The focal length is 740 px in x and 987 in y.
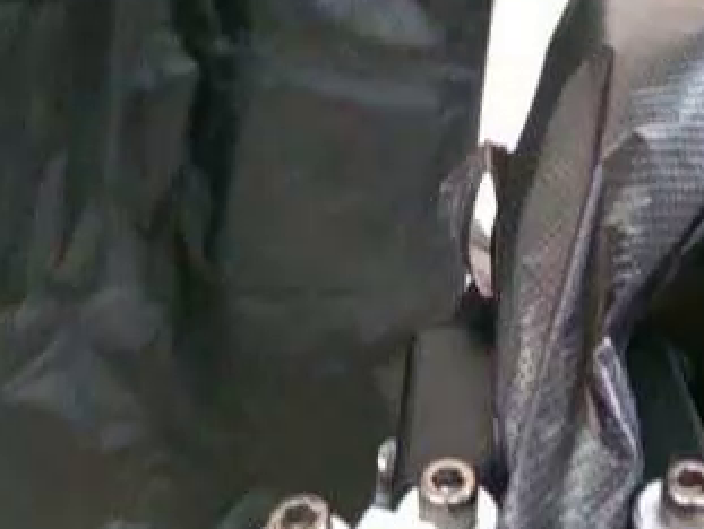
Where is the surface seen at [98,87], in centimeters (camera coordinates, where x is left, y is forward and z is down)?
(10.3, 32.6, -5.5)

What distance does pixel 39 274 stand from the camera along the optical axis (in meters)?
0.323

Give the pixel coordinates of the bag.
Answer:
(693, 132)

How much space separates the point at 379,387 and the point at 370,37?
0.453 ft

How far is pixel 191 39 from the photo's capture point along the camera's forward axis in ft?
1.149

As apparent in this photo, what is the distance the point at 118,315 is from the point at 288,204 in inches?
3.43

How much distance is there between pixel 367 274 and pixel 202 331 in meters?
0.085

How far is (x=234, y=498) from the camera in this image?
385 mm

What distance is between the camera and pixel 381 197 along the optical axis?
38.8 cm

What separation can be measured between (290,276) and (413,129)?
0.087 meters

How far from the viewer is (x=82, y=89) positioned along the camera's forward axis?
32.1 cm

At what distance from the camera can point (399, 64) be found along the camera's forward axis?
38.5 centimetres

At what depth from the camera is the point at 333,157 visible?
1.236 feet

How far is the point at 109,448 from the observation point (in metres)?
0.356

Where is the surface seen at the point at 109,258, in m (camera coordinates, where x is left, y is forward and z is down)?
(0.106, 0.346, -0.001)
